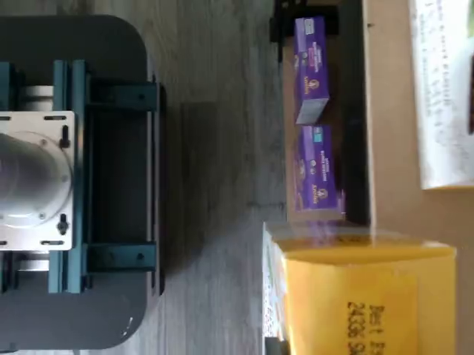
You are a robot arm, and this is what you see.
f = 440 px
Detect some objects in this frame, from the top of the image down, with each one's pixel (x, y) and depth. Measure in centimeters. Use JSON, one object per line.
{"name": "white box", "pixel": [443, 51], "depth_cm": 23.2}
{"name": "purple box", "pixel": [312, 95], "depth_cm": 74.3}
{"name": "purple box", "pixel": [314, 174], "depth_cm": 72.9}

